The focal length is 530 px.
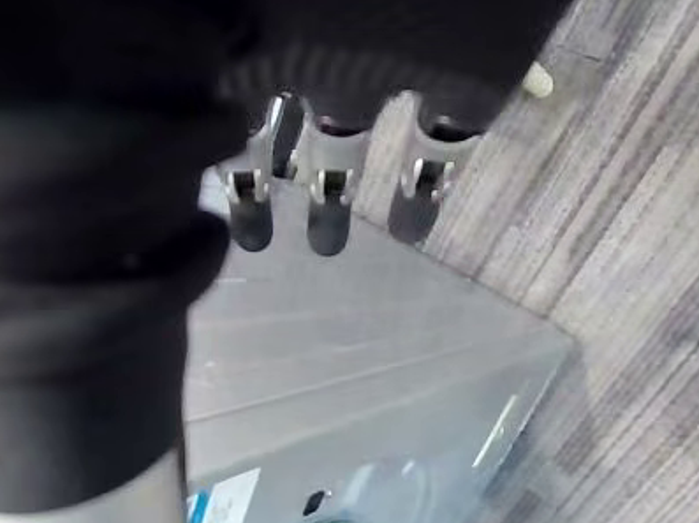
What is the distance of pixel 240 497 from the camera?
264 millimetres

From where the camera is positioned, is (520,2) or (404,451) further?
(404,451)

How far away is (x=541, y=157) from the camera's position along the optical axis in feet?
2.076

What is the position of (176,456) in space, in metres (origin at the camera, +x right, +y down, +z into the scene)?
(-0.024, 0.027, 0.070)

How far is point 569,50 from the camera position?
0.610 metres

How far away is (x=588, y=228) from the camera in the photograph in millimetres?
605

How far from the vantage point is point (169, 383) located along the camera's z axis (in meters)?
0.064

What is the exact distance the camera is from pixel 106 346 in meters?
0.054

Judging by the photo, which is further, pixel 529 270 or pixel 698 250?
pixel 529 270

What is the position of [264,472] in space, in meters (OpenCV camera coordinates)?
(-0.045, 0.113, 0.273)

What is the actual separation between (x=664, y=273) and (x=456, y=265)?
227mm

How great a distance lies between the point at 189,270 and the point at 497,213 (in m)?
0.638

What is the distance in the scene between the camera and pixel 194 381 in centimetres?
29.9

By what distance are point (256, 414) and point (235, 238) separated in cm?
16.5

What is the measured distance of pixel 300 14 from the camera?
57mm

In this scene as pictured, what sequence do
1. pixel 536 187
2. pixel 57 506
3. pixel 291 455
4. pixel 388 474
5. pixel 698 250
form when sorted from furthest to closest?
pixel 536 187 > pixel 698 250 > pixel 388 474 > pixel 291 455 > pixel 57 506

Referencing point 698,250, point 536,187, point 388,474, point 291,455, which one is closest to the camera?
point 291,455

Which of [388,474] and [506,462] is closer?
[388,474]

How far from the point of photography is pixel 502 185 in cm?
66.0

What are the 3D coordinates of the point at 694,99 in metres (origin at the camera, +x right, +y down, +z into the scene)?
(0.330, -0.154, 0.547)

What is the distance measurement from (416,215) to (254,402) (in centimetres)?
18.0

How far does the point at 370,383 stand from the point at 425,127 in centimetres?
26.6

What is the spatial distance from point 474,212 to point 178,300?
65.0cm
